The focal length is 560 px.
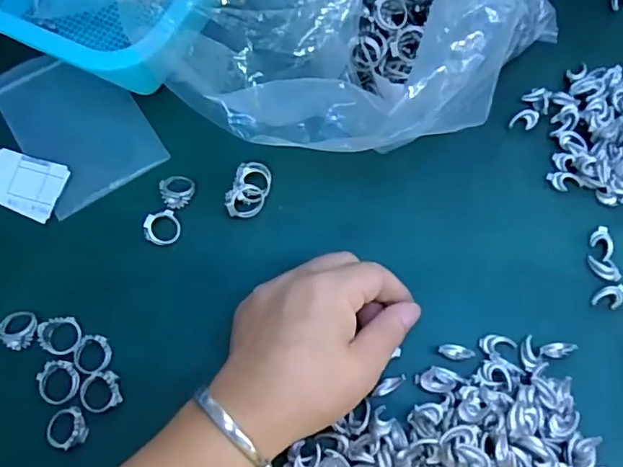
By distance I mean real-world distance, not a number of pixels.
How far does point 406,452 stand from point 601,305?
0.15m

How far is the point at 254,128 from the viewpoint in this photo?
0.735ft

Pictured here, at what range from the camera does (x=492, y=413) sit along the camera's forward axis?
0.951ft

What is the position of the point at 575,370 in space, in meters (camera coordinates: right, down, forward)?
(0.148, 0.077, 0.313)

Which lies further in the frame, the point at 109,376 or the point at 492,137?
the point at 492,137

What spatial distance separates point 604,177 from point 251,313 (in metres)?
0.23

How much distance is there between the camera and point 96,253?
34.7 cm

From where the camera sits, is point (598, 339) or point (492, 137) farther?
point (492, 137)

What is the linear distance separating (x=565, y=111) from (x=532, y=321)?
0.14m

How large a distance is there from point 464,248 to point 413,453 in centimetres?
12.4

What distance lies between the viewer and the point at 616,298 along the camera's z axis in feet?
1.07

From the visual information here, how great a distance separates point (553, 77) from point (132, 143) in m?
0.29

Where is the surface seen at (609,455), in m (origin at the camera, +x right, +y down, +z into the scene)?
(0.158, 0.118, 0.297)

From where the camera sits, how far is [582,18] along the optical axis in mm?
400

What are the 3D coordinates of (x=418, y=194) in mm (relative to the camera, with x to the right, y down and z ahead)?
(67, -24, 352)

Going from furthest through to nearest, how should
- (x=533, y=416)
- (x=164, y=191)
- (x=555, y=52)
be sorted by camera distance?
(x=555, y=52), (x=164, y=191), (x=533, y=416)

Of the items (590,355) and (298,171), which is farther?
(298,171)

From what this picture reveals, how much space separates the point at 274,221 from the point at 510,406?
171 millimetres

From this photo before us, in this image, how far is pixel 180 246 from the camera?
347 mm

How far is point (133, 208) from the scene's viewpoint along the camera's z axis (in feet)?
1.16

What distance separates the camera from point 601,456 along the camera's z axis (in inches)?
11.68

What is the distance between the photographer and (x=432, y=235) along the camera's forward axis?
1.133 ft

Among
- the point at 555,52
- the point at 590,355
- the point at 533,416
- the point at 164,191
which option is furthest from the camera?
the point at 555,52
